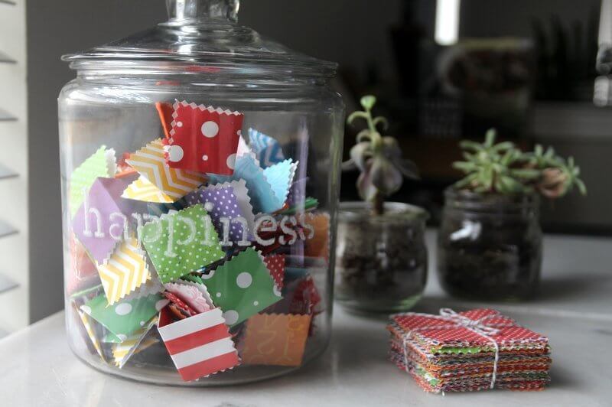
The range offset of the mason jar planter seen at column 380, row 257 beyond the stacked paper pile seen at column 469, row 352 is one hundred sixty-one millimetres.
The distance from the red paper with white polka dot seen at column 464, row 333 to the colorful paper scrap seen at column 124, row 313 is two hundred eleven millimetres.
The distance between the camera and the colorful paper scrap seen at column 124, row 313 comes out to six hundred twenty-six millimetres.
Seen from the camera, the white twine bow lies at a depth of six hundred eighty-eight millimetres.
The estimated depth of the spot at pixel column 179, row 66 from the camera is six hundred twenty-six millimetres.
The red paper with white polka dot seen at column 464, row 333 is at a depth of six hundred sixty-four millimetres.
The distance between the lens and the spot at pixel column 79, row 340 is six hundred seventy-one millimetres.
